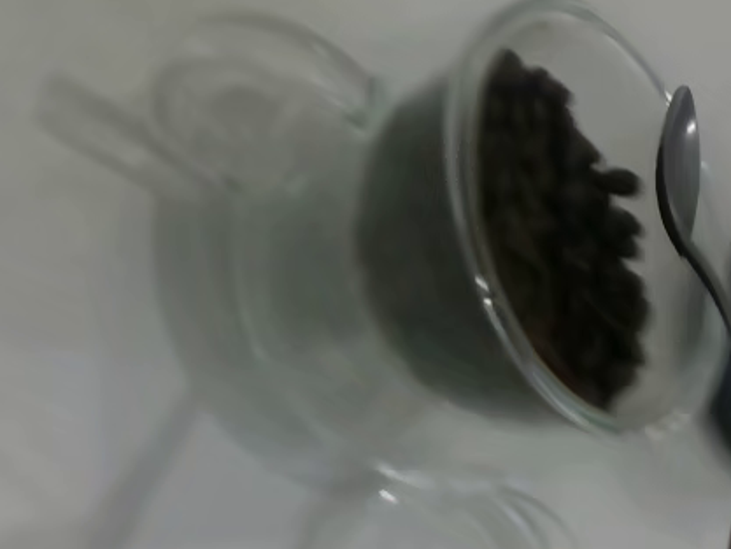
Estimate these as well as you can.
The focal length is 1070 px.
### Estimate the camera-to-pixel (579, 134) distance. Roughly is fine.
24 centimetres

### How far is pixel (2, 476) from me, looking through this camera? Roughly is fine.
21 centimetres

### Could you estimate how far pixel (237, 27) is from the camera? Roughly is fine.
27 centimetres

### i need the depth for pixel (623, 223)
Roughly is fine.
24 centimetres

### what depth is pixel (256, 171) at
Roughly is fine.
26 centimetres

